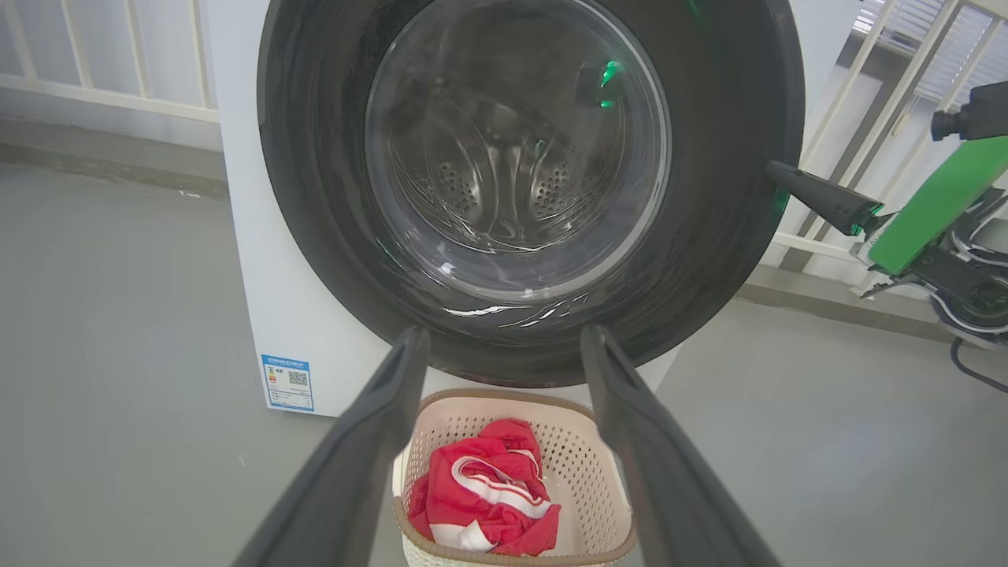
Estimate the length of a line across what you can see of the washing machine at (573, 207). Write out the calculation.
True size: about 57.3 cm
Endpoints: (232, 207), (783, 207)
Apparent size = 783 - 232 = 551 px
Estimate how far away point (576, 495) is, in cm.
60.3
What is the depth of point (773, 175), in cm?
31.6
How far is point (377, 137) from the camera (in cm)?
41.7
